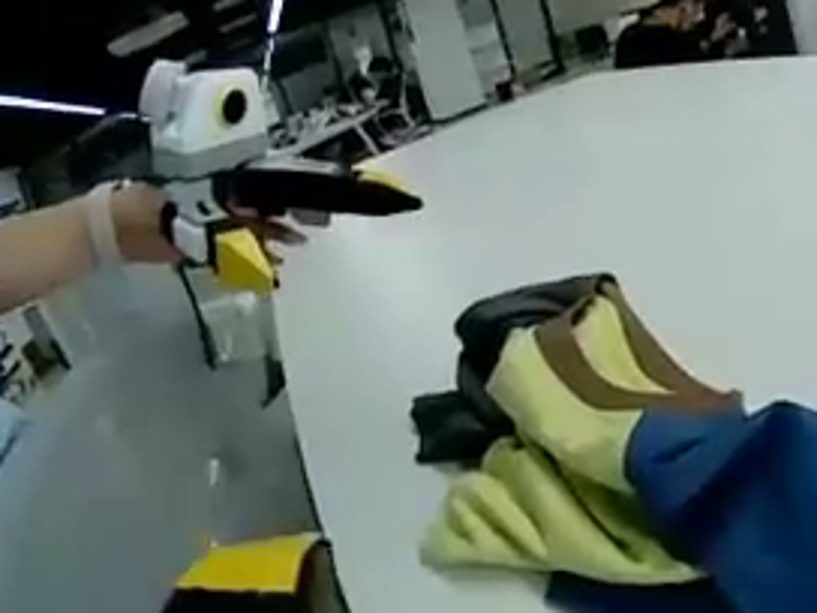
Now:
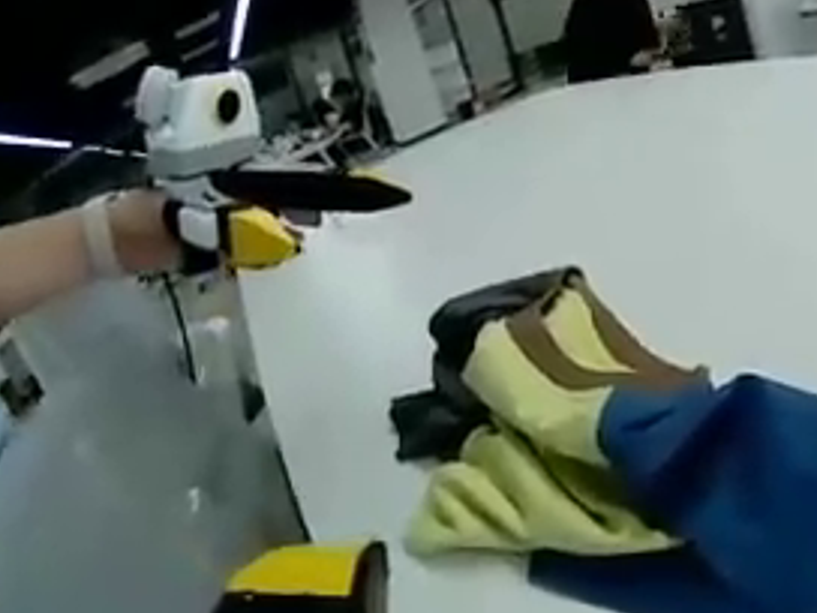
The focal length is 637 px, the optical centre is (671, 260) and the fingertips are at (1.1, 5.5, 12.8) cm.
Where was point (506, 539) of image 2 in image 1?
[525, 558]
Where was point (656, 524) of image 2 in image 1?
[680, 555]
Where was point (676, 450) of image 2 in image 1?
[704, 483]
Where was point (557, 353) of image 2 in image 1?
[586, 368]
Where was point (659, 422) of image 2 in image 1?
[689, 451]
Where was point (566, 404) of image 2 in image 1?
[594, 425]
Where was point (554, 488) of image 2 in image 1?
[577, 510]
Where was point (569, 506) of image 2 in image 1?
[591, 530]
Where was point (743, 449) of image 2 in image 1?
[773, 479]
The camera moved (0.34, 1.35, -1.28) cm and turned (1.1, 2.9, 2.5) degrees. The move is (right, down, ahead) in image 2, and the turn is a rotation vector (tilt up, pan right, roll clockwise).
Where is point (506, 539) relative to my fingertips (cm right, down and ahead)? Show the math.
Match in image 1: (525, 558)
Lens distortion: too large to triangulate
Estimated depth ≈ 26.6 cm
Right of the camera ≈ -7.6 cm
Down from the camera ≈ 12.8 cm
From the fingertips = (right, down, depth) - fingertips = (-7.6, 12.8, 26.6) - (1.1, 5.5, 12.8) = (-8.7, 7.3, 13.8) cm
Between the fingers? no
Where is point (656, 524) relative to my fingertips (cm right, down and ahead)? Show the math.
Match in image 1: (680, 555)
Lens distortion: too large to triangulate
Estimated depth ≈ 24.7 cm
Right of the camera ≈ -0.6 cm
Down from the camera ≈ 10.9 cm
From the fingertips = (right, down, depth) - fingertips = (-0.6, 10.9, 24.7) - (1.1, 5.5, 12.8) = (-1.7, 5.4, 11.9) cm
Between the fingers? no
